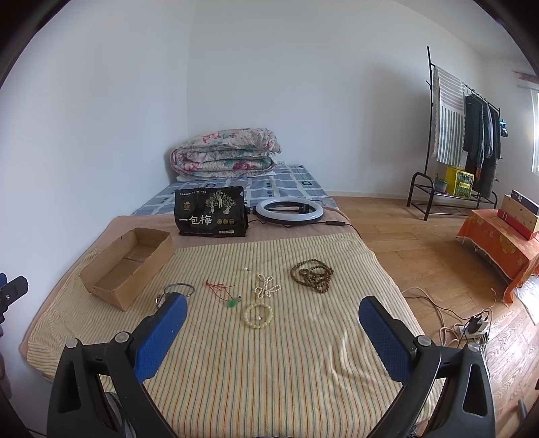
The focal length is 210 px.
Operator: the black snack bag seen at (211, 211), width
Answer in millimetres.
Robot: around 154 millimetres
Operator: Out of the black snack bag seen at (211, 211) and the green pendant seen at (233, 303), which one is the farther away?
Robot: the black snack bag
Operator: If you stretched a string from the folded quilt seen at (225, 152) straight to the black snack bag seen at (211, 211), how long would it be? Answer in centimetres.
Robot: around 80.9 centimetres
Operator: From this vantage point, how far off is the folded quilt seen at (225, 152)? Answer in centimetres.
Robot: around 127.6 centimetres
